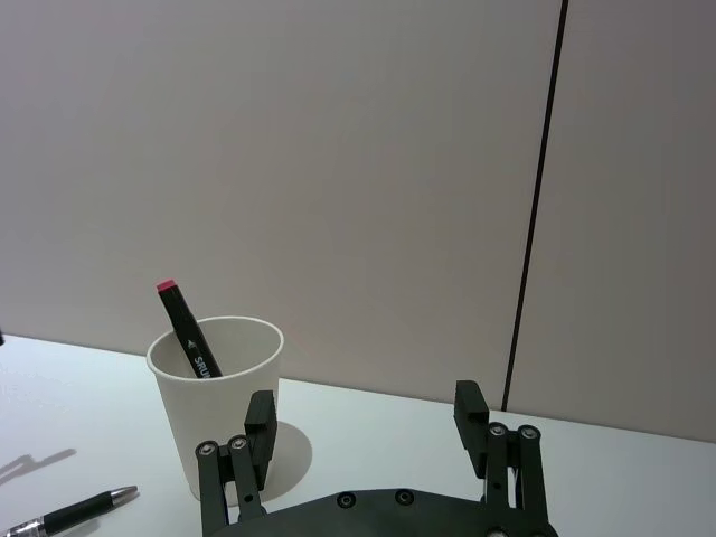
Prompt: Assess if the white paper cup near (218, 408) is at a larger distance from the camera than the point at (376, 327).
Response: nope

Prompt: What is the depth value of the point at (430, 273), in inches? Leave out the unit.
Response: 15.4

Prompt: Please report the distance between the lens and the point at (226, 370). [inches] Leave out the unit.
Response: 13.6

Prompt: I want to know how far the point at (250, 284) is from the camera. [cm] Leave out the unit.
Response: 44.3

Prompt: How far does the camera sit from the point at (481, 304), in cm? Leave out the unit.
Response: 38.7

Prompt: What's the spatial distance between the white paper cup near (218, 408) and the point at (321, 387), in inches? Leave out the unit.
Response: 7.6

